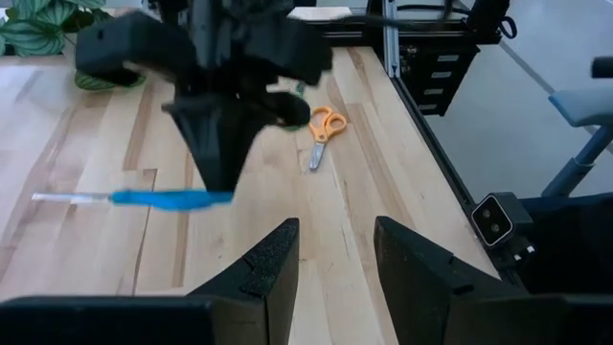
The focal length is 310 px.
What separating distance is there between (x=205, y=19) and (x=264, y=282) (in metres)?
0.202

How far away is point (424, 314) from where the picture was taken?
0.229ft

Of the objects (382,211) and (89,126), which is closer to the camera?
(382,211)

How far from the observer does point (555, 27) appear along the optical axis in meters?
2.447

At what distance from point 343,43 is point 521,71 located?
2220 mm

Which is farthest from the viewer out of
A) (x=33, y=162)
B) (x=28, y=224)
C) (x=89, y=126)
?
(x=89, y=126)

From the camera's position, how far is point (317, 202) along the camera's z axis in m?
0.365

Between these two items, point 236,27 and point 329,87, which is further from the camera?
point 329,87

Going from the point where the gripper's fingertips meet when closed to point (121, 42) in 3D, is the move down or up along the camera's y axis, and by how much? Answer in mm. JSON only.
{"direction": "up", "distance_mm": 85}

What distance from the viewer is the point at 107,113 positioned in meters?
0.440

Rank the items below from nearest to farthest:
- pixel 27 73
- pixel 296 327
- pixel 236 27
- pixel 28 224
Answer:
pixel 236 27 < pixel 296 327 < pixel 28 224 < pixel 27 73

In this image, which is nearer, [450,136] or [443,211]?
[443,211]

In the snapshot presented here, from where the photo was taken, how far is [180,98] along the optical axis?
0.688 feet

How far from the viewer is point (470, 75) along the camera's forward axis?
2.137 metres

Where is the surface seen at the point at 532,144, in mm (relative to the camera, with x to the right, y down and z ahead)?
(1235, -172, 1703)

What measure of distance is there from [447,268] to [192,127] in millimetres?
195

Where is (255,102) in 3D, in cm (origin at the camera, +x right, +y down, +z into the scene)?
(-4.2, -5.7, 24.0)

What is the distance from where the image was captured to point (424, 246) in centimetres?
8.0

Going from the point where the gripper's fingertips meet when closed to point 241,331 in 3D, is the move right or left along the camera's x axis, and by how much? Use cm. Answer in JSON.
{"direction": "left", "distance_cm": 2.0}

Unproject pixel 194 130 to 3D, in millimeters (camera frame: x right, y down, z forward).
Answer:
(-80, -31, 218)

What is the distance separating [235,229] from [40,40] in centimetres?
38.1

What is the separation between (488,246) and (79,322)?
0.369 m

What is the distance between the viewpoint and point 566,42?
7.749 feet

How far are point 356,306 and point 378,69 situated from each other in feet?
1.384

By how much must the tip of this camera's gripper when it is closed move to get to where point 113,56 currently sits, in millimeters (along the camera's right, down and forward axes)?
(-110, -80, 48)

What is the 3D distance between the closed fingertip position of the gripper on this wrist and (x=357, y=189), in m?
0.276

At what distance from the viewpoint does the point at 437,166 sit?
0.414 metres
